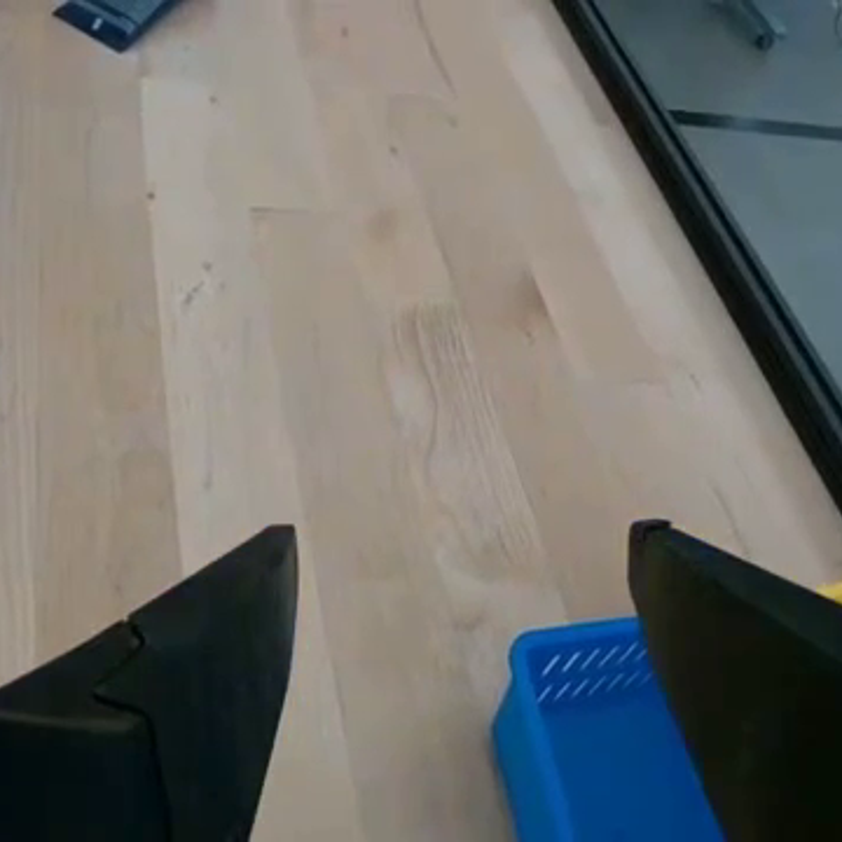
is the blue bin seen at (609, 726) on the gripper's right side yes
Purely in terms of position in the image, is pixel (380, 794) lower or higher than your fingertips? In the image, pixel (380, 794) appears lower than the fingertips.
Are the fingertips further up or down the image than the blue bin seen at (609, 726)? The fingertips are further up in the image.
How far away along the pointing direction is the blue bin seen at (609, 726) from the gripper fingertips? 4.6 inches or so.
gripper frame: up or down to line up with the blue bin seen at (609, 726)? It's down in the gripper's frame.
